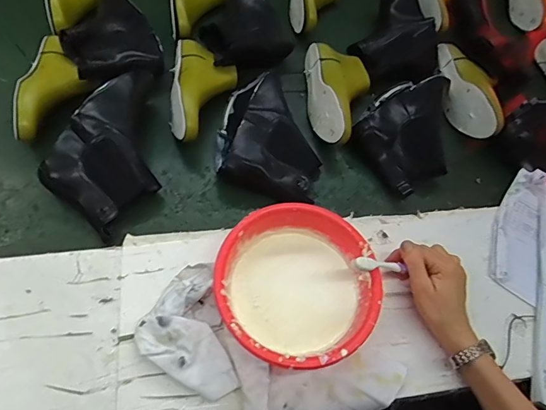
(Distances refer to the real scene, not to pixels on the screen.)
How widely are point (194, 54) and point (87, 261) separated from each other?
41.4 cm

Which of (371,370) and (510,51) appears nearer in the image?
(371,370)

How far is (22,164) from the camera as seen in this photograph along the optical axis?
639 mm

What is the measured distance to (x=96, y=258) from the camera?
52.8 centimetres

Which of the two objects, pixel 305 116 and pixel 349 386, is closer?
pixel 349 386

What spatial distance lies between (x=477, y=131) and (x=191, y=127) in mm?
499

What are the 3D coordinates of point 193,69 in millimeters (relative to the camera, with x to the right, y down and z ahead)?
(-138, -235, 703)

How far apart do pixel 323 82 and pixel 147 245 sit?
400 mm

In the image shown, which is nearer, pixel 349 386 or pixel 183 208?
pixel 349 386

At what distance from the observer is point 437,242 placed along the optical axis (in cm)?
59.3

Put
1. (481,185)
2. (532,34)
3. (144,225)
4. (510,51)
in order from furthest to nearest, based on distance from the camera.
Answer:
(532,34), (510,51), (481,185), (144,225)

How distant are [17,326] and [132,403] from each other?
6.53 inches

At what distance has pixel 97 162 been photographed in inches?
22.94

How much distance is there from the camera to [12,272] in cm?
50.9

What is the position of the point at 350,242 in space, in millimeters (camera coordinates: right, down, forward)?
(97, 48, 514)

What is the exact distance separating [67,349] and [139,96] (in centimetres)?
39.3

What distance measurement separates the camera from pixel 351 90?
717 mm

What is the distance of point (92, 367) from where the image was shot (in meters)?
0.47

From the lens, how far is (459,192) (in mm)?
680

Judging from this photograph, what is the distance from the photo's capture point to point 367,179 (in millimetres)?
678

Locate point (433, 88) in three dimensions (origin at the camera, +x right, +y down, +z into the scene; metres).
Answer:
(0.278, -0.202, 0.702)

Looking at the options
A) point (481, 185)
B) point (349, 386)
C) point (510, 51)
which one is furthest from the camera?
point (510, 51)

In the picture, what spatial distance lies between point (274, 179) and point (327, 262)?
16.8 centimetres
